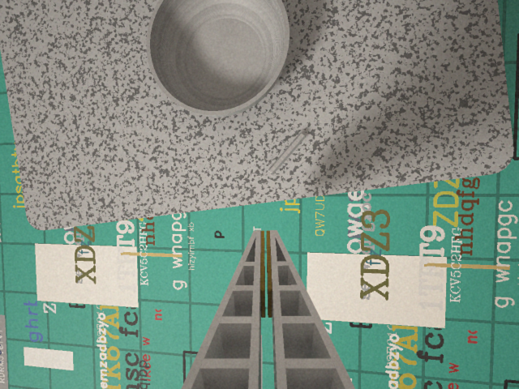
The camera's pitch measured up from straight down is 8 deg.
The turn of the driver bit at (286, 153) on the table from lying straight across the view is 49 deg.
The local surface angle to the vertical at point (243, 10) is 56 deg.
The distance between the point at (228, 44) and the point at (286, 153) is 8 cm.
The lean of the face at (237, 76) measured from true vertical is 90 deg.
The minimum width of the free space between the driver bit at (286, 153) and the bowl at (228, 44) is 3 cm.
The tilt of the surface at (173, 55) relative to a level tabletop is 41 deg.
